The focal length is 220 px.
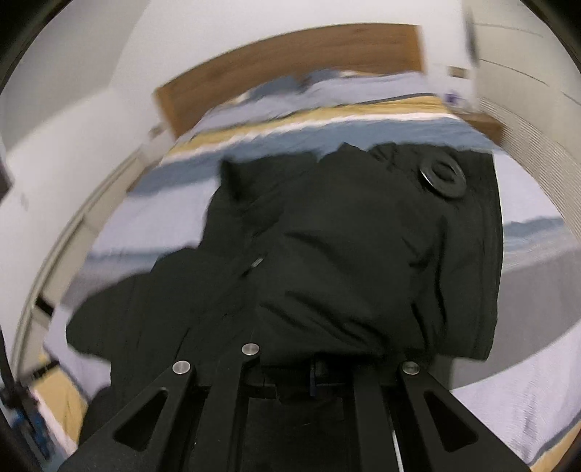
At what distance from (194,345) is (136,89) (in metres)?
1.996

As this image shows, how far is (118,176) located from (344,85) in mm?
1756

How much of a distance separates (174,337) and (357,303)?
340 millimetres

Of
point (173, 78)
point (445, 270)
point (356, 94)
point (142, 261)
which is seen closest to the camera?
point (445, 270)

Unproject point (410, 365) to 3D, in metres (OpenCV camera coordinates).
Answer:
(0.039, 0.040, 0.063)

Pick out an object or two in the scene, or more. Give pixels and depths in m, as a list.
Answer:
- dark jacket (348, 253): 0.077 m

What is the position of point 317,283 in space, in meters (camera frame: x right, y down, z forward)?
(0.007, 0.011, 0.073)

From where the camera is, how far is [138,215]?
693 millimetres

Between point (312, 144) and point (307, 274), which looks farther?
point (312, 144)

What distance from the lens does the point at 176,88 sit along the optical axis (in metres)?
1.124

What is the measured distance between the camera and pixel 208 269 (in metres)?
0.374

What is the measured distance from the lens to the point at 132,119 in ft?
4.295

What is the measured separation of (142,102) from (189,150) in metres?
0.920

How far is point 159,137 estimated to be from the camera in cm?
146.7

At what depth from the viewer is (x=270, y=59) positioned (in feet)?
3.295

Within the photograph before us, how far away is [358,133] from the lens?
28.01 inches

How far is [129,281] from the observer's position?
410 millimetres

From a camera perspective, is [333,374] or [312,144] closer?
[333,374]
